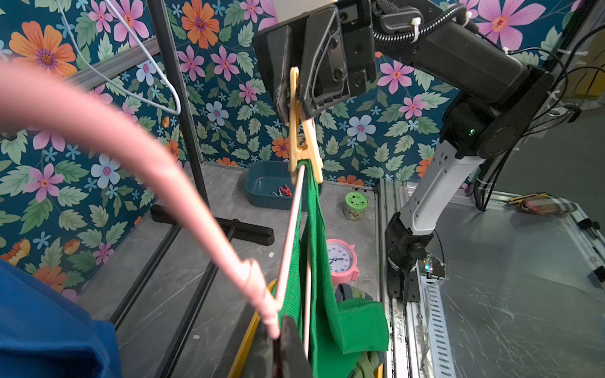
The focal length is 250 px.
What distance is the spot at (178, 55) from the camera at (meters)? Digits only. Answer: 0.802
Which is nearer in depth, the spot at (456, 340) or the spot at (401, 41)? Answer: spot at (401, 41)
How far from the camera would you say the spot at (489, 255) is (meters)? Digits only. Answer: 0.739
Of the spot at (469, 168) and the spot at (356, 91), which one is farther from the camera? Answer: spot at (469, 168)
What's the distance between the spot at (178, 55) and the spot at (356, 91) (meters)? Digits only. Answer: 0.797
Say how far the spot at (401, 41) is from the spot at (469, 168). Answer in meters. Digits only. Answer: 0.279
